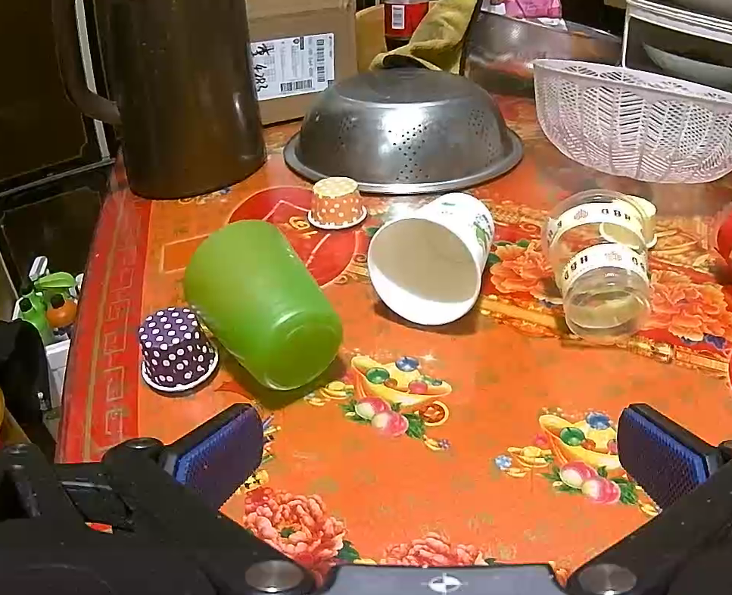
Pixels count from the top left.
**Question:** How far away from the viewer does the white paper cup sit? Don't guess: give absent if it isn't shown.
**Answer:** about 33.0 centimetres

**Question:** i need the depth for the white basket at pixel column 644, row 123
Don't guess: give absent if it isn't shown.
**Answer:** about 39.9 centimetres

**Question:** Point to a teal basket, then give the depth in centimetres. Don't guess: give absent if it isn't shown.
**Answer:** absent

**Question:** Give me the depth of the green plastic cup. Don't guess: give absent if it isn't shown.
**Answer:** about 28.8 centimetres

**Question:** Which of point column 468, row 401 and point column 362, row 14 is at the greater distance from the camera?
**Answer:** point column 362, row 14

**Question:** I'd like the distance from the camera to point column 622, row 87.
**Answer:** about 39.4 centimetres

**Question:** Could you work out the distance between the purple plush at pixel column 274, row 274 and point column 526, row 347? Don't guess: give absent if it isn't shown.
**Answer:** absent

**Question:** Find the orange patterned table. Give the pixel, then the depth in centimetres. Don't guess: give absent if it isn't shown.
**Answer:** column 485, row 425, 28.7 centimetres

